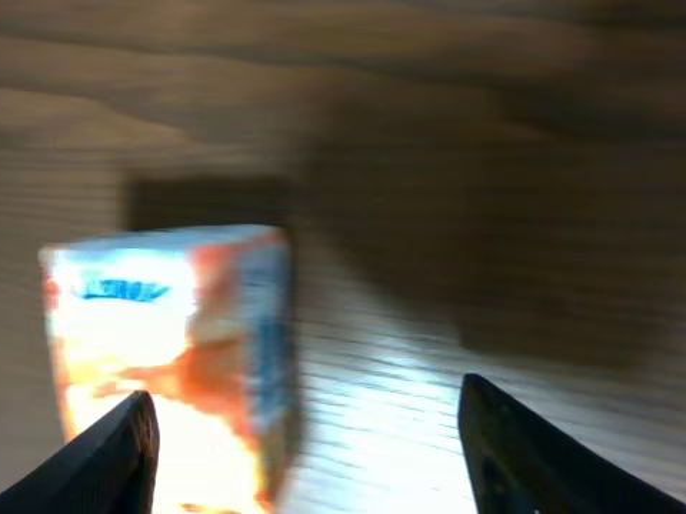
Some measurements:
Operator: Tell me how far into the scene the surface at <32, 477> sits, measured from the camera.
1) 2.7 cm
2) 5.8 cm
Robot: 2) 5.8 cm
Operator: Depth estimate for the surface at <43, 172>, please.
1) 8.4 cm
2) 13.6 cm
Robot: 2) 13.6 cm
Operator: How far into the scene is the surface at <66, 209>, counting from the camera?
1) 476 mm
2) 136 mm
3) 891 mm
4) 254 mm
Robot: 2) 136 mm
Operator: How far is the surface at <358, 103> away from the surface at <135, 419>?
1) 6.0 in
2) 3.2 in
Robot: 2) 3.2 in
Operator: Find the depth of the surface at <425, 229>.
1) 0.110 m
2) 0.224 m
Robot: 1) 0.110 m
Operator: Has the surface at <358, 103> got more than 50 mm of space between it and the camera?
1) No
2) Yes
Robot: 2) Yes
